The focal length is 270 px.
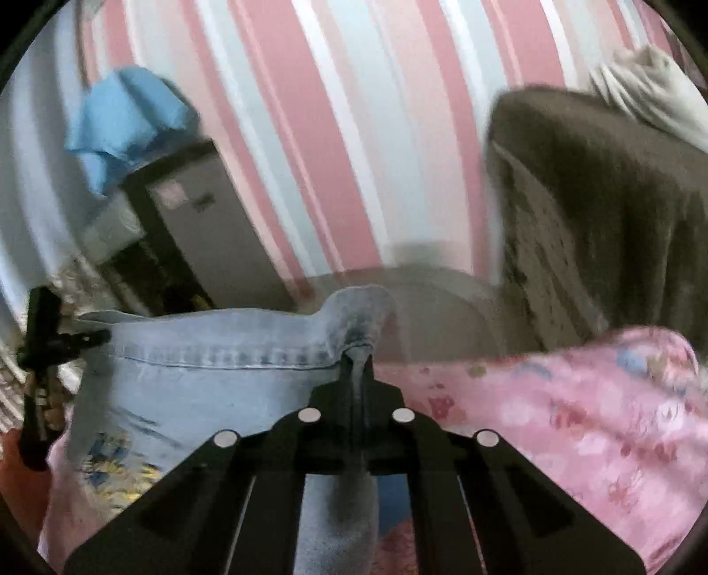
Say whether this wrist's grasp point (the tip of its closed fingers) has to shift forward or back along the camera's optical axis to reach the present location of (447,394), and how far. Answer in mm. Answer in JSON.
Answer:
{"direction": "forward", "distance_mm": 67}

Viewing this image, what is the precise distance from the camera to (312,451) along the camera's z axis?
0.222ft

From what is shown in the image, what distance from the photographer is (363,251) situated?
2.361ft

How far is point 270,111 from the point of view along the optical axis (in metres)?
0.51

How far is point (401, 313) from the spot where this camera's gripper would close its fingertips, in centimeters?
49.7

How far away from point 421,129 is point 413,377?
0.49m

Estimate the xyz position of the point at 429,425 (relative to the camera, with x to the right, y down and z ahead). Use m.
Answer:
(0.022, 0.041, 0.072)

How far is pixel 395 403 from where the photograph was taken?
0.09 meters

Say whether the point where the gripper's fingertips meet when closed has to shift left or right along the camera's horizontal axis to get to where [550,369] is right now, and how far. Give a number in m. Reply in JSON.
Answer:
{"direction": "right", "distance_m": 0.156}

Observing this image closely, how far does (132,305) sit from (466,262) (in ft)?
3.13

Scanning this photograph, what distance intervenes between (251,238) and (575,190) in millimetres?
739

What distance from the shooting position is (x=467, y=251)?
650mm

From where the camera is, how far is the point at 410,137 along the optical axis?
19.71 inches

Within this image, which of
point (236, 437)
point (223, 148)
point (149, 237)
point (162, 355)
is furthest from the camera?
point (223, 148)

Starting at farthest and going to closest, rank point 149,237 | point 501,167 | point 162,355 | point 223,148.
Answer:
point 223,148, point 501,167, point 149,237, point 162,355

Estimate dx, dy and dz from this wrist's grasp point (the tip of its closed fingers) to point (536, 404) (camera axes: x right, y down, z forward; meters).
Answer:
(0.134, 0.048, 0.026)

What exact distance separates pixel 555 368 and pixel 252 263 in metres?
0.72

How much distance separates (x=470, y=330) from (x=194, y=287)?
578 mm

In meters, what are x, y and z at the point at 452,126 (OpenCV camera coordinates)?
(0.202, -0.340, 0.463)

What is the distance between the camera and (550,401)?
0.15 metres

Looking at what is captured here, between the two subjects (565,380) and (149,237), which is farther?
(149,237)

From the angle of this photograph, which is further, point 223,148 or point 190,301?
point 223,148

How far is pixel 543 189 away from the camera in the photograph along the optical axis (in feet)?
0.91

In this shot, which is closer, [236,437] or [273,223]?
[236,437]

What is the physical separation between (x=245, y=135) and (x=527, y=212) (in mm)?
649

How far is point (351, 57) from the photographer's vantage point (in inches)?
15.87

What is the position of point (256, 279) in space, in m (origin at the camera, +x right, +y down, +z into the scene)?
(-0.274, -0.030, 0.728)
